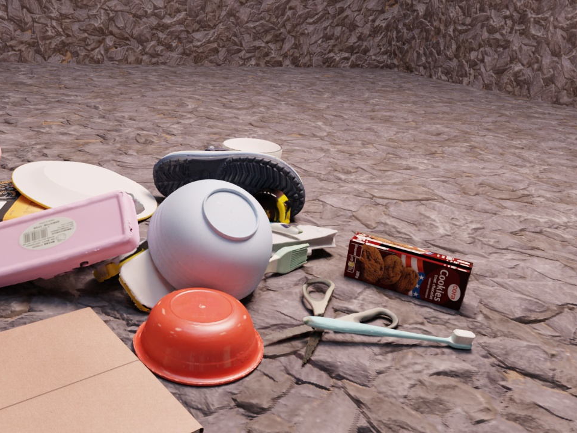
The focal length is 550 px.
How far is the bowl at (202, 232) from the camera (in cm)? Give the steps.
Opposite edges: (147, 239), (272, 239)
Physical size ≈ 14.1 cm
Apparent size = 272 - 147 = 125 px
Distance from the camera = focal length · physical size / apparent size = 550 · 14.1 / 125 = 62.0 cm
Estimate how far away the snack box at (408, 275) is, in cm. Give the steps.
Opposite edges: (347, 254), (466, 286)
Physical size ≈ 15.3 cm
Apparent size = √((466 - 347)² + (286 - 254)²) = 123 px
Distance from the camera = focal length · physical size / apparent size = 550 · 15.3 / 123 = 68.4 cm
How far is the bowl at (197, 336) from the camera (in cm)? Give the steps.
Opposite edges: (132, 339), (262, 339)
Physical size ≈ 12.8 cm
Apparent size = 262 - 132 = 130 px
Distance from the camera = focal length · physical size / apparent size = 550 · 12.8 / 130 = 54.2 cm
